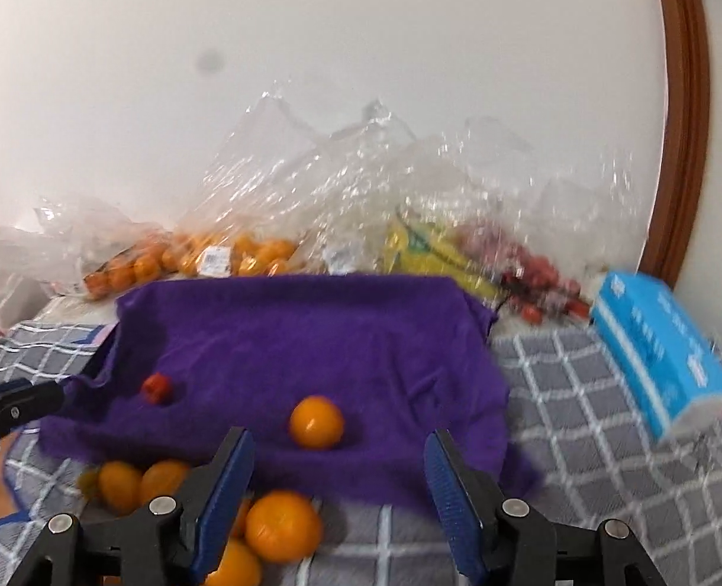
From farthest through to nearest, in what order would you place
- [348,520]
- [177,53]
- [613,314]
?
[177,53] > [613,314] > [348,520]

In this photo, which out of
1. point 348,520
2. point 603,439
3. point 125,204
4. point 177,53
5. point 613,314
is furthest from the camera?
point 125,204

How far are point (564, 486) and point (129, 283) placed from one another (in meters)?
0.533

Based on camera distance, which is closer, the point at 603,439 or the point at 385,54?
the point at 603,439

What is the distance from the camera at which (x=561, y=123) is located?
402 millimetres

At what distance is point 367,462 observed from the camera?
7.13 inches

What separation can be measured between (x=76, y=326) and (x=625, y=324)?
0.591 m

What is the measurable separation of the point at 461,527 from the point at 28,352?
47.9 centimetres

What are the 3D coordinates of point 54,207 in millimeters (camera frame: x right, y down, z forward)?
(-354, -118, 308)

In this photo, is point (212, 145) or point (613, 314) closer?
point (613, 314)

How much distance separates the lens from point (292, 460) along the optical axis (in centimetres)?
18.2

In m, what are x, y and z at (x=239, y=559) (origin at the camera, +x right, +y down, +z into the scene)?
(-0.060, 0.133, 0.140)

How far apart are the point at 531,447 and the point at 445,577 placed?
0.367 feet

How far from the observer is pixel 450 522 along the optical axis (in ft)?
0.251

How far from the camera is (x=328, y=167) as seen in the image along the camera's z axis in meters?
0.411

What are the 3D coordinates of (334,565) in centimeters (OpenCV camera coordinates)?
(-1.3, 14.5, 15.6)

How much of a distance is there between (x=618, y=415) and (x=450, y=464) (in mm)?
233

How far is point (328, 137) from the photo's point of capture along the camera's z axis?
0.411 metres

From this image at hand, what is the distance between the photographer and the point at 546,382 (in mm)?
269

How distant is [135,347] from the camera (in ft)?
0.972

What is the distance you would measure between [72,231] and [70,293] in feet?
0.400

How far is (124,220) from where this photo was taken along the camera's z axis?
0.384 metres

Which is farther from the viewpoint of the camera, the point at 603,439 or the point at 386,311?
the point at 386,311
